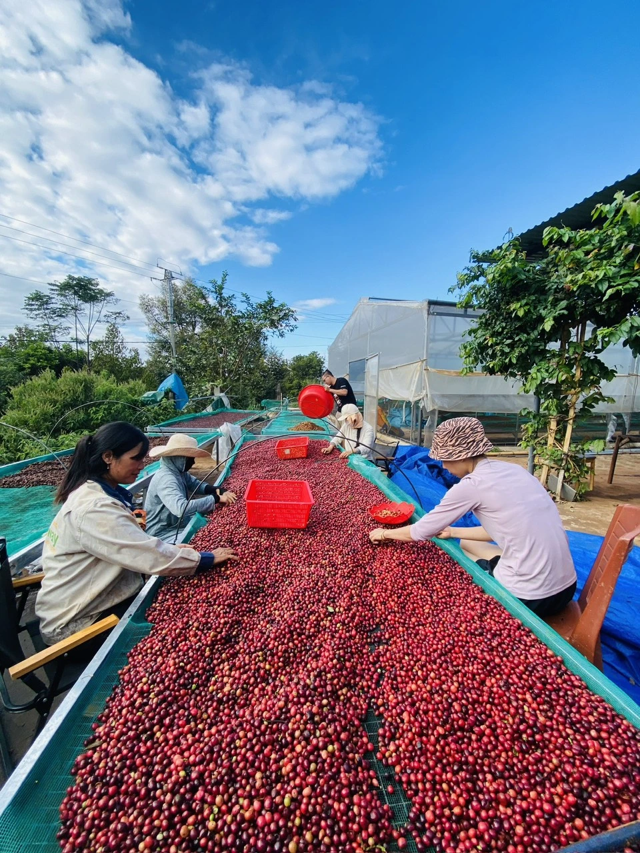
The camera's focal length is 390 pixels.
The longest measurement of the white sun hat near 179,448 is around 1.2 feet.
The maximum extent of the plastic crate near 278,503 is roughly 1.3 feet.
From the lens, the white sun hat near 179,448 is about 7.8 feet away.
For the metal pipe near 531,450 versus the plastic crate near 278,503, closer to the camera is the plastic crate.
